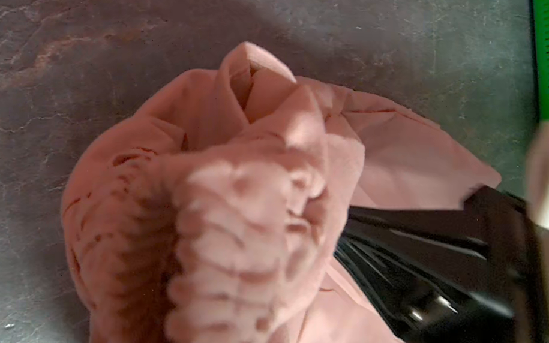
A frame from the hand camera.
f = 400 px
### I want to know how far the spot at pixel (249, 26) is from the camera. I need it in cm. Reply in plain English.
Along the camera's viewing axis, the spot at pixel (249, 26) is 33.0 cm out.

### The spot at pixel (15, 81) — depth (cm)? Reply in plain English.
The depth of the spot at pixel (15, 81) is 22.5 cm.

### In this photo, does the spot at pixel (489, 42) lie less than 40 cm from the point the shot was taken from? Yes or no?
no

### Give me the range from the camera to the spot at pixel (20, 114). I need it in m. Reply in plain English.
The spot at pixel (20, 114) is at a depth of 0.228 m.

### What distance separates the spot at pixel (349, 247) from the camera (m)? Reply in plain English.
In camera coordinates, the spot at pixel (349, 247) has a depth of 0.250 m.

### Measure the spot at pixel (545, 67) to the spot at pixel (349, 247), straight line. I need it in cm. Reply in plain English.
The spot at pixel (545, 67) and the spot at pixel (349, 247) are 42.8 cm apart.

